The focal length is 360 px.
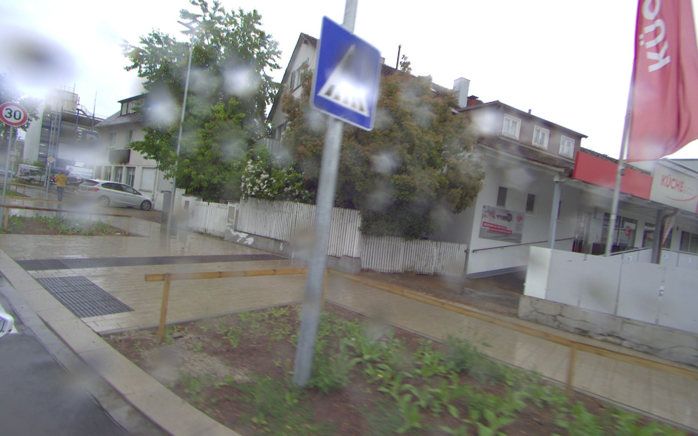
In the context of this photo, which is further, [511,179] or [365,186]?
[511,179]

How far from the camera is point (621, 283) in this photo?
5.79 m

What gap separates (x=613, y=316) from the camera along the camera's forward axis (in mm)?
5905

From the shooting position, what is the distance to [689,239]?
20.4 meters

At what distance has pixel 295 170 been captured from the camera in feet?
39.0

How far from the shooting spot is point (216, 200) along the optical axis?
49.6 feet

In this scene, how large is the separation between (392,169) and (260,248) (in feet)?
17.6

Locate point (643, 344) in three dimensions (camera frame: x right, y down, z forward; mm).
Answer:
(4586, 1758, 5622)

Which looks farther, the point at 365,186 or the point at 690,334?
the point at 365,186

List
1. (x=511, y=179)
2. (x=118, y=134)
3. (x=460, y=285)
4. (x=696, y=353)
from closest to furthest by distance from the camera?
(x=696, y=353) < (x=460, y=285) < (x=511, y=179) < (x=118, y=134)

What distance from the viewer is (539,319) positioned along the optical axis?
657cm

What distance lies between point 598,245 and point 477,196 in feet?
28.6

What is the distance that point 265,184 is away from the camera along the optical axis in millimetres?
11275

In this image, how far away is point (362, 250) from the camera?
31.5ft

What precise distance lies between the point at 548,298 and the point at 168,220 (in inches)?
554

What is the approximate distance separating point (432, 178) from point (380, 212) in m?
1.57

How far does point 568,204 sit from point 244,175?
11.6 meters

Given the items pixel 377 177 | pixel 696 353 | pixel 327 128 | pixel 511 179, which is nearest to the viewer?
pixel 327 128

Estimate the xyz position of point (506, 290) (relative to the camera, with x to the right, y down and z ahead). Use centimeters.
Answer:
(431, 165, 990)

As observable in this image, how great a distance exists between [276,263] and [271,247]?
1.40 m

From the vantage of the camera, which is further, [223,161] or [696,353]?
[223,161]

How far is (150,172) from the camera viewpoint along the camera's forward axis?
88.3 ft

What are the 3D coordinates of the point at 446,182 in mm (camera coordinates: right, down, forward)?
(2348, -1073, 8810)
